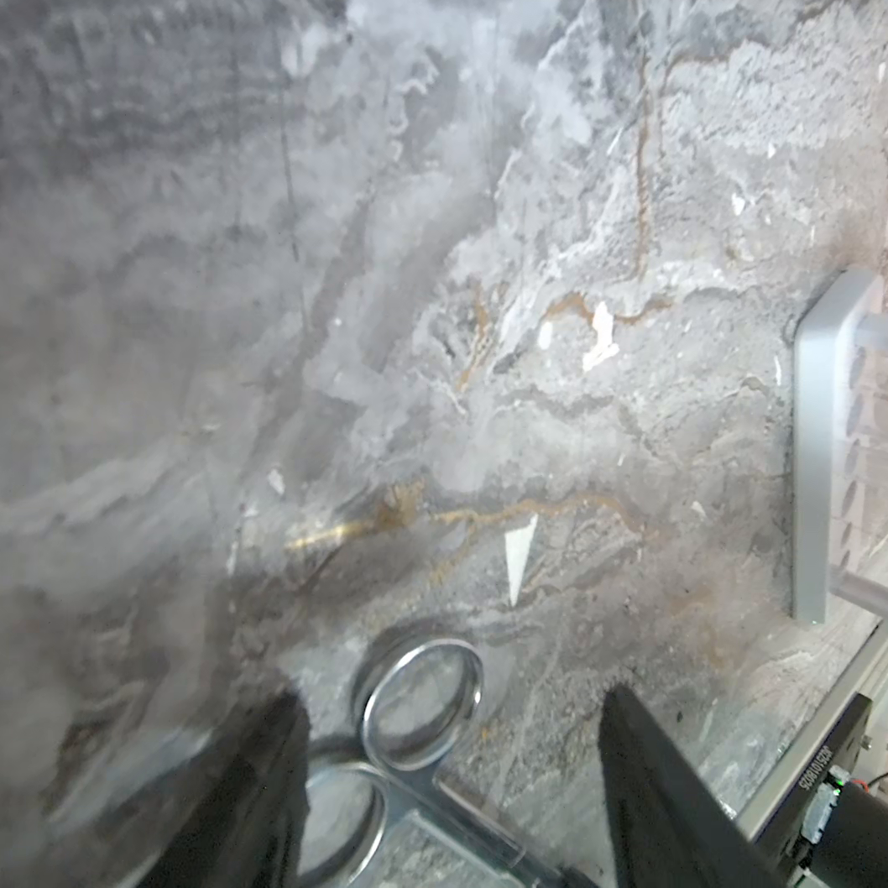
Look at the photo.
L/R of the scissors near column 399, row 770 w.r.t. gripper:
left
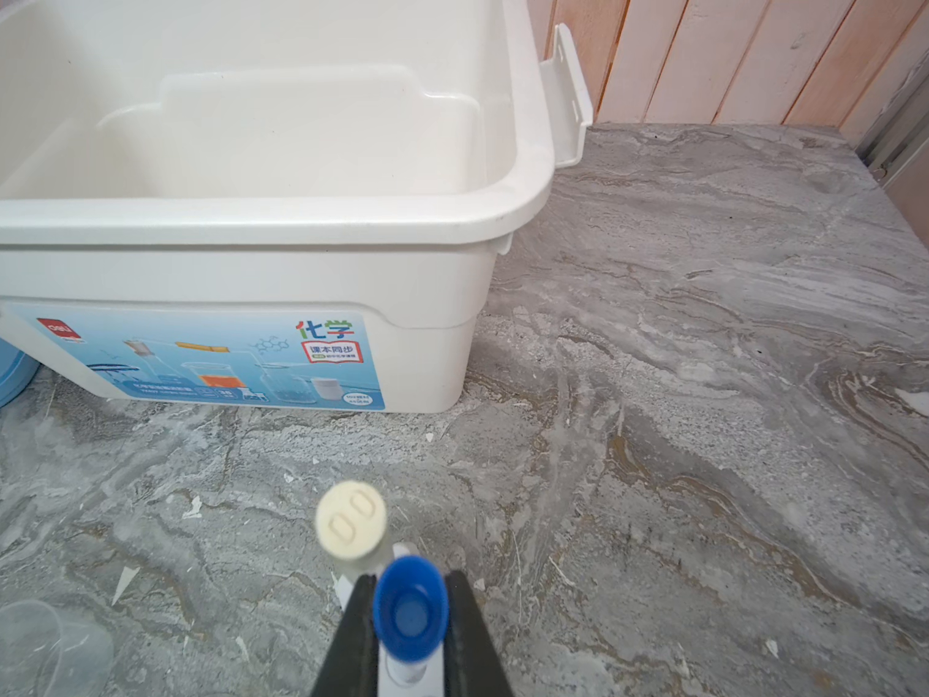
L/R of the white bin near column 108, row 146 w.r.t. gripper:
left
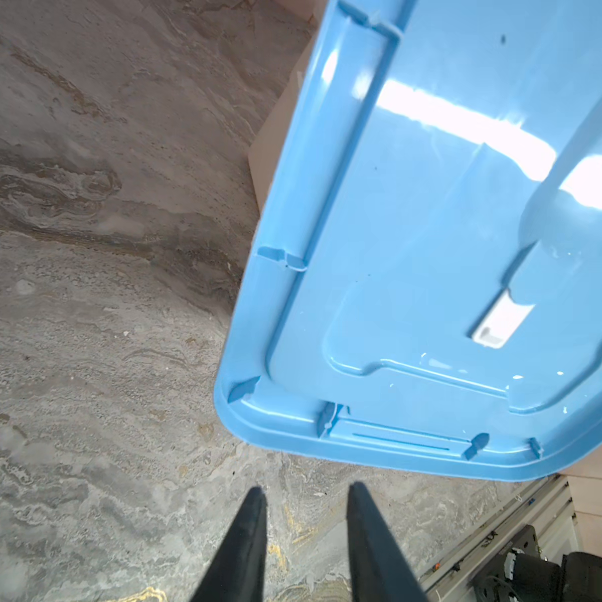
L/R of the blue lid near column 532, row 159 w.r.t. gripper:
right
